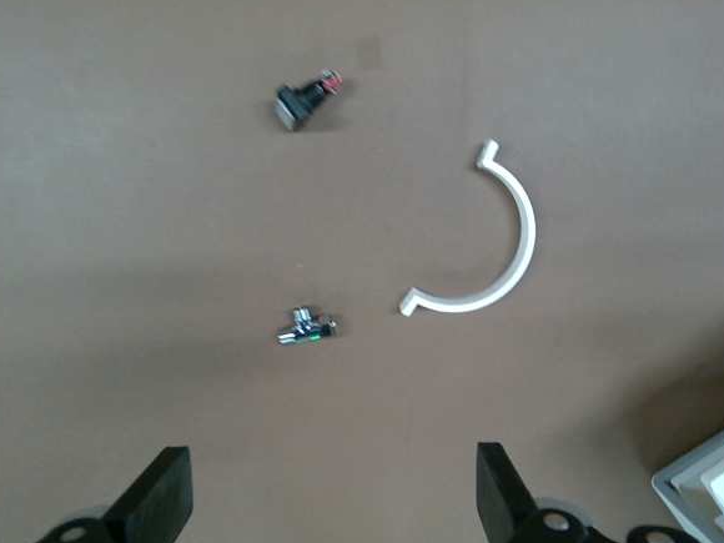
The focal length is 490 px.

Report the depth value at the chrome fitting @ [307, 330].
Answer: Approx. 50 cm.
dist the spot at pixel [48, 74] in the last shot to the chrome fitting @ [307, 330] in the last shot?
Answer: Approx. 36 cm.
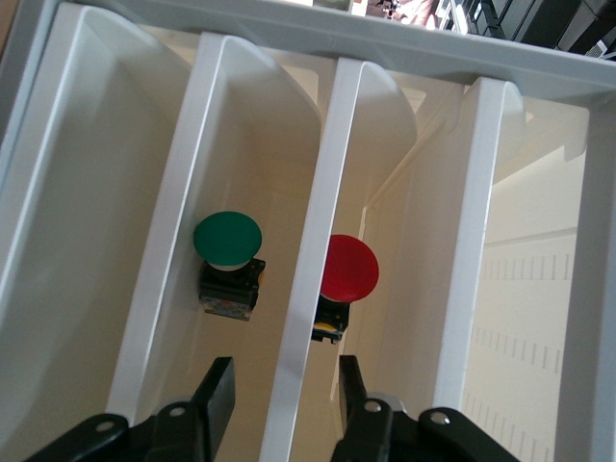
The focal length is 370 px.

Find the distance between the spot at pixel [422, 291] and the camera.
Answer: Approx. 19 cm.
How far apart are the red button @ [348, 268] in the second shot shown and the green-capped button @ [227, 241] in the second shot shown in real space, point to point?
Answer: Approx. 7 cm.
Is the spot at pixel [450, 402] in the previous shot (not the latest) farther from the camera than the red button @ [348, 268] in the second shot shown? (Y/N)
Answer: Y.
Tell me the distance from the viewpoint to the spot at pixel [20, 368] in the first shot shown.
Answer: Approx. 52 cm.
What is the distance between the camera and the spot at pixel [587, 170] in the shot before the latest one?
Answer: Approx. 49 cm.
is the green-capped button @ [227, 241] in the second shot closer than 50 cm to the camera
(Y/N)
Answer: Y.
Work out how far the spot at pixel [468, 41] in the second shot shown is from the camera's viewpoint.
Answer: Approx. 16 cm.
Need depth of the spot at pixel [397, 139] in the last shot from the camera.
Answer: Approx. 23 cm.
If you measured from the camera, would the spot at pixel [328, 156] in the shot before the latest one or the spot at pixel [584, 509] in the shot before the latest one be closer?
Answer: The spot at pixel [328, 156] in the shot before the latest one.
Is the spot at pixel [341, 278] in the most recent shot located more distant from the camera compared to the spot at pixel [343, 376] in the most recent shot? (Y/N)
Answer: Y.
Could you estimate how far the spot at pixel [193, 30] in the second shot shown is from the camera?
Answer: Approx. 18 cm.
